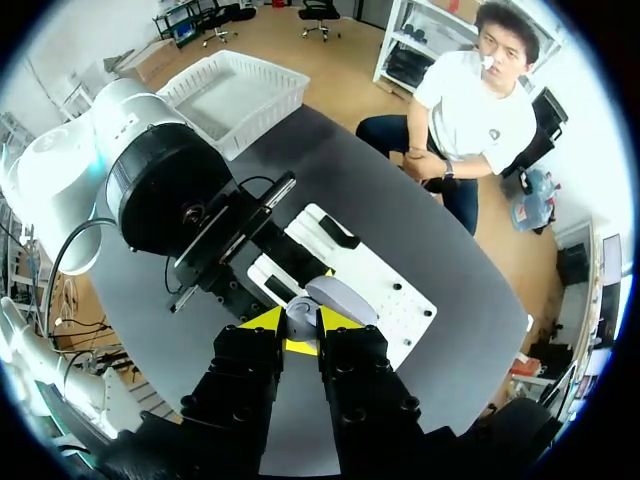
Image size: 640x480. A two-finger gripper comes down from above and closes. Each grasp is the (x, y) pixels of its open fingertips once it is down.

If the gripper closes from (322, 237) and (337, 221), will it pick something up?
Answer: Yes

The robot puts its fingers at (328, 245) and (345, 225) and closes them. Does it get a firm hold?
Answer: Yes

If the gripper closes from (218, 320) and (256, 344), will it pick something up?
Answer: No

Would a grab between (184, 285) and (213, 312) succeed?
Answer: Yes

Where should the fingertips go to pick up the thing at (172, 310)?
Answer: [[187, 269], [208, 330]]

